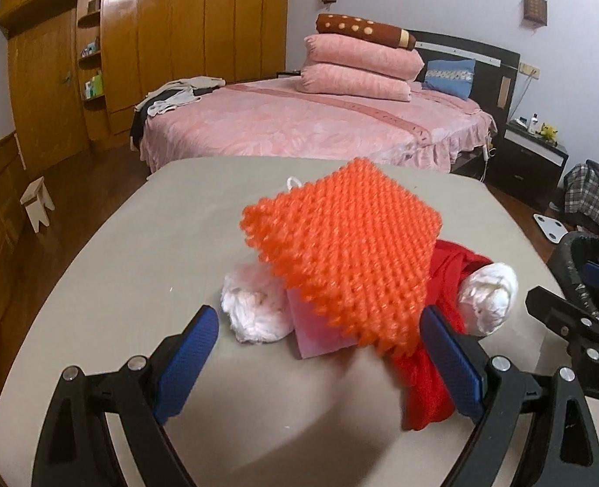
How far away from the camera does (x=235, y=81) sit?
2783 mm

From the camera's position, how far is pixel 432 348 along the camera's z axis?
0.296 ft

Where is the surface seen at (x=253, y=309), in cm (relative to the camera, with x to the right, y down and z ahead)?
(-3.0, 4.3, 16.8)

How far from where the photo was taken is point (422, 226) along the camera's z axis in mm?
180

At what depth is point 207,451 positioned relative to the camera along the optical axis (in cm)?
11.6

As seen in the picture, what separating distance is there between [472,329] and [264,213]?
0.16m

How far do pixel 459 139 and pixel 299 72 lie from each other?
2301mm

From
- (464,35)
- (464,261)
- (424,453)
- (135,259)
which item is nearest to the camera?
(424,453)

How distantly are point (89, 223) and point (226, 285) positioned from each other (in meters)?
1.65

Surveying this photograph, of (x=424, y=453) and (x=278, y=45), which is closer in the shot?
(x=424, y=453)

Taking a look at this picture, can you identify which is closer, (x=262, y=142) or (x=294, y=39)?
(x=262, y=142)

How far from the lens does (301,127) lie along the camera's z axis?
72.7 cm

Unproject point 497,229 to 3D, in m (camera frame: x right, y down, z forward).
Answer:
(0.259, -0.017, 0.282)

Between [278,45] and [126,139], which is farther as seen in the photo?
[278,45]

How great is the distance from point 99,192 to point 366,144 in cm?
186.6

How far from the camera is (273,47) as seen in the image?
2786 mm

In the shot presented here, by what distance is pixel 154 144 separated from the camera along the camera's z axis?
1.10m

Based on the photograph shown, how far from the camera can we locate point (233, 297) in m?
0.17

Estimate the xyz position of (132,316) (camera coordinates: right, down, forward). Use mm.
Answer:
(-143, 61, 190)

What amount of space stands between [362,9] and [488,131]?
1.82m

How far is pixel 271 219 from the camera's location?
12.2 centimetres

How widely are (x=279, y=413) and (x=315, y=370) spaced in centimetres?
3.9

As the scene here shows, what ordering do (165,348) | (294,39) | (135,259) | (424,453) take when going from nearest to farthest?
(165,348) → (424,453) → (135,259) → (294,39)
